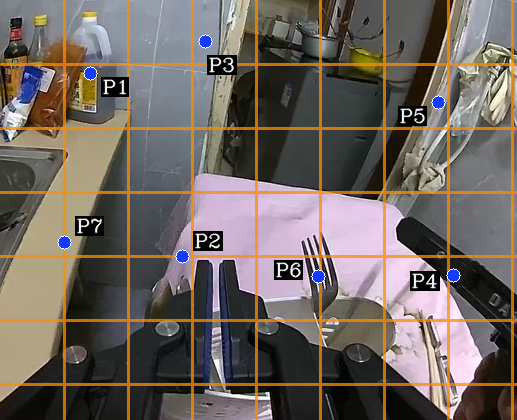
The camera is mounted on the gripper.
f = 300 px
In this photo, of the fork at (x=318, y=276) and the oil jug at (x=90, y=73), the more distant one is the oil jug.
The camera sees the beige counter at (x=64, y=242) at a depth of 13 inches.
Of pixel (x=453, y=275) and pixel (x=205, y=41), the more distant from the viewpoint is pixel (x=205, y=41).
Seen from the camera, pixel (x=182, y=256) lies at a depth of 15 inches.
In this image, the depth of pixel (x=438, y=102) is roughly 33 inches.
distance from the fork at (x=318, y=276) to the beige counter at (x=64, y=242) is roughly 12 inches
